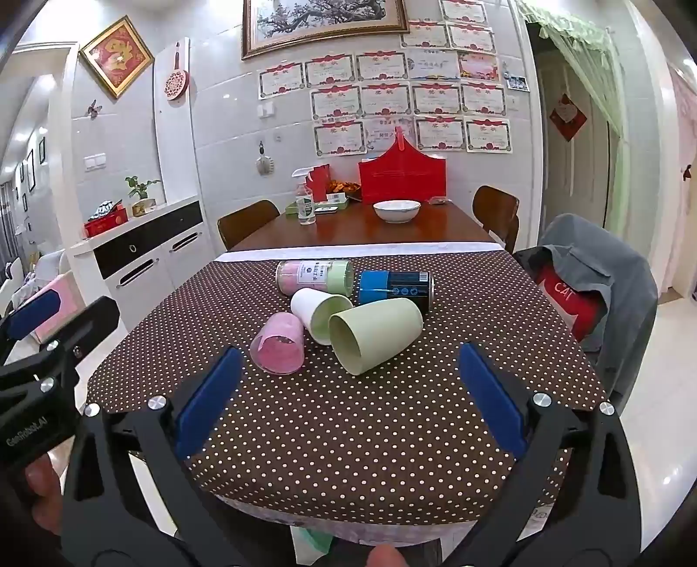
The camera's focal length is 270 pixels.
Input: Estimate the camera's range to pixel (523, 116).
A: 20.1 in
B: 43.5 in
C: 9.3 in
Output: B: 43.5 in
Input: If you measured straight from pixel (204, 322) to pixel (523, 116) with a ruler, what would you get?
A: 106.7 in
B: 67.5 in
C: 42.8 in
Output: B: 67.5 in
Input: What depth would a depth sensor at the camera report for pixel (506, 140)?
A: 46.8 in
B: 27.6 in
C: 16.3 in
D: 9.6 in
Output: A: 46.8 in
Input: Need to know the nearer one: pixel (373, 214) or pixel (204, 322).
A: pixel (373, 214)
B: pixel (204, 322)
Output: B: pixel (204, 322)
